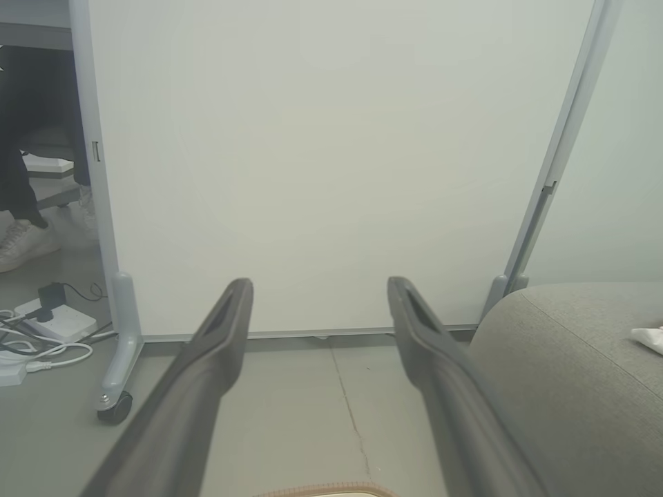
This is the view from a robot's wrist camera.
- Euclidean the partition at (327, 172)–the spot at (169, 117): 30.6 centimetres.
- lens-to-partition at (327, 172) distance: 69.3 centimetres.
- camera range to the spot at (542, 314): 56.7 centimetres.
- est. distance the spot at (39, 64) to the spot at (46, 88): 6.9 centimetres.
